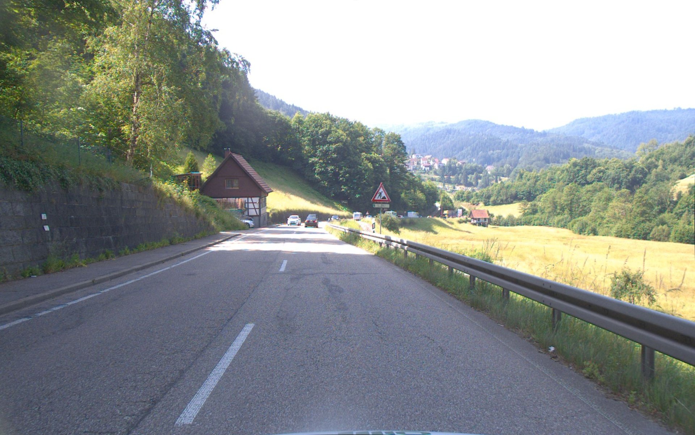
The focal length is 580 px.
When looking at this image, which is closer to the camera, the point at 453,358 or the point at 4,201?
the point at 453,358

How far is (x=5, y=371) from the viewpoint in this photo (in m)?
5.71

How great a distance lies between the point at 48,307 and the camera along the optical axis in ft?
31.2

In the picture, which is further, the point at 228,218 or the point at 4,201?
the point at 228,218

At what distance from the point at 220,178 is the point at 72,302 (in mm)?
60513

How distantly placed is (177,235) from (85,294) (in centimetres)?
1641

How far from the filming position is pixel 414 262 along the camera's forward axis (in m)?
16.5

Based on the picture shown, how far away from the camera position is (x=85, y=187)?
16.9 metres

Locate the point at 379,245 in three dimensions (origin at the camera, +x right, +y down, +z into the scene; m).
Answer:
(1.14, 1.31, 25.54)

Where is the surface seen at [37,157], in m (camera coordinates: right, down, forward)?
(-7.76, -1.33, 14.35)

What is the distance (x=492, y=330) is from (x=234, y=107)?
107 ft

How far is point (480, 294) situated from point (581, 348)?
3864 millimetres

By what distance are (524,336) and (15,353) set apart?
599 cm

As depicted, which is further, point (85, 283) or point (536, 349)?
point (85, 283)

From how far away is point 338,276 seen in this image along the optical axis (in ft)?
48.0

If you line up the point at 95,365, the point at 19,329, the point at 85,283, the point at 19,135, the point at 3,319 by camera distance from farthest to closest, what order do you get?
the point at 19,135, the point at 85,283, the point at 3,319, the point at 19,329, the point at 95,365

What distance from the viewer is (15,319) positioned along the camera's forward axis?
8.43 meters

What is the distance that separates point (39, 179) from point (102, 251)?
388 cm

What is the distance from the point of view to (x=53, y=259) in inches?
543

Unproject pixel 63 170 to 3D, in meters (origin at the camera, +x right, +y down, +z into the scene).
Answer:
(-7.80, -1.11, 15.76)

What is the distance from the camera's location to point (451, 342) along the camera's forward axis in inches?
279

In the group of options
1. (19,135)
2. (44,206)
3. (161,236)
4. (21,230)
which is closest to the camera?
(21,230)

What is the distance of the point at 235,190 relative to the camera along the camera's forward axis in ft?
228
